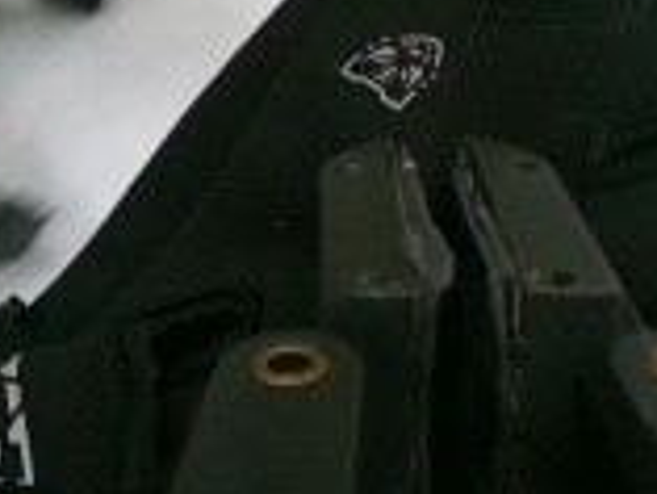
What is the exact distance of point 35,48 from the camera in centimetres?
29.1

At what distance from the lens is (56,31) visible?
0.961ft

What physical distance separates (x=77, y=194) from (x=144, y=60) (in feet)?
0.164

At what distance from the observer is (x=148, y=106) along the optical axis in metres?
0.268

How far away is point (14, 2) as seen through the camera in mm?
304

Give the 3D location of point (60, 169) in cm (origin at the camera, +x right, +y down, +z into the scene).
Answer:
(-7.7, -2.3, 26.3)

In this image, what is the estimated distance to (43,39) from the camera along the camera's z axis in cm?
29.2

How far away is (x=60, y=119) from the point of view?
0.272 meters

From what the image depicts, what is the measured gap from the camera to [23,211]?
0.767 feet

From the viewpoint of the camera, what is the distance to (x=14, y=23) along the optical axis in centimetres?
29.9

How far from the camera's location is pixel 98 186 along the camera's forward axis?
25.6cm

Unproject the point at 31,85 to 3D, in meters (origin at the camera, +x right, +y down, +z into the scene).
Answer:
(-0.093, -0.051, 0.283)

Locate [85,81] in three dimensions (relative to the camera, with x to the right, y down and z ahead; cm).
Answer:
(-7.5, -5.1, 27.9)
